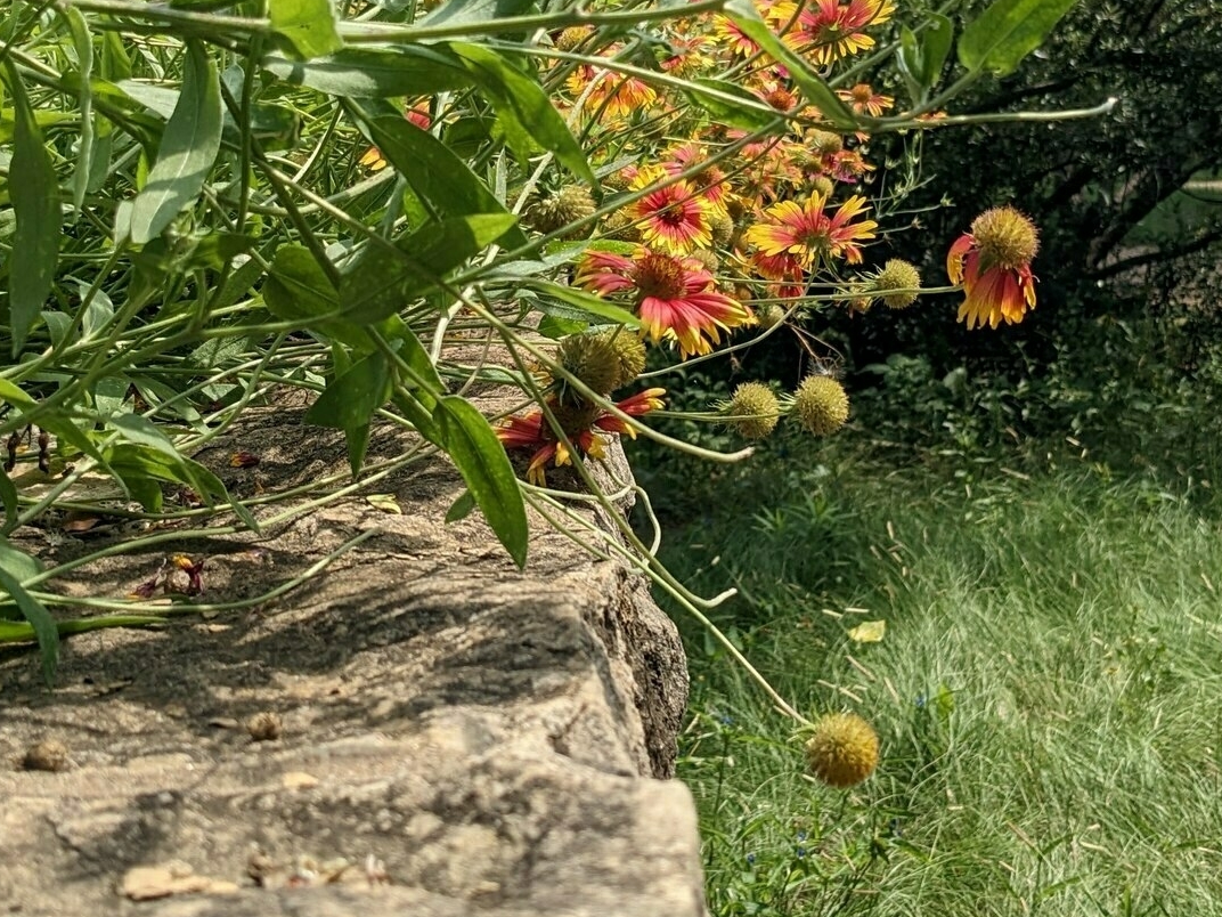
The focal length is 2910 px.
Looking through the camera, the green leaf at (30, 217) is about 654 millimeters away.
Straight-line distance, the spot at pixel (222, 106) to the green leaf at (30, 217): 57 millimeters.
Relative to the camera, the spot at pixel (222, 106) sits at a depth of 687 millimeters.
